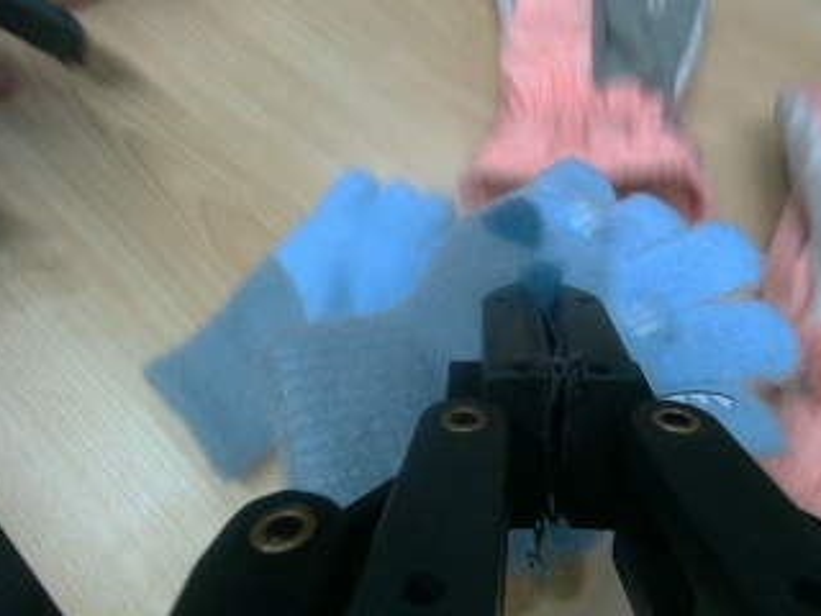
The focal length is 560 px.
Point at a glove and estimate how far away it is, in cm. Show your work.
Pixel: (339, 273)
Edge pixels: (190, 427), (424, 196)
Size in pixels = sqrt((424 - 190)^2 + (427 - 196)^2) = 329 px
True size: about 12.9 cm
Distance from the camera = focal length * true size / size in pixels = 560 * 12.9 / 329 = 22.0 cm
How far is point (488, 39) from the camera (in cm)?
30.2
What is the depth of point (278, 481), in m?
0.197
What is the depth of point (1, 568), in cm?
18.4
